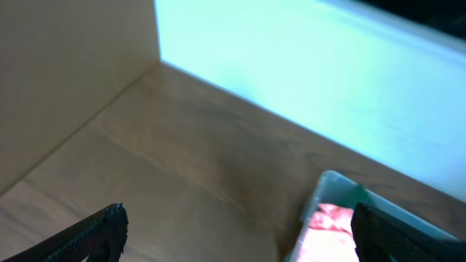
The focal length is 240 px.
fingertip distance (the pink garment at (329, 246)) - 16.9 inches
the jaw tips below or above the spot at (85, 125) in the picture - below
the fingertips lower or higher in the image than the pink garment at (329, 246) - higher
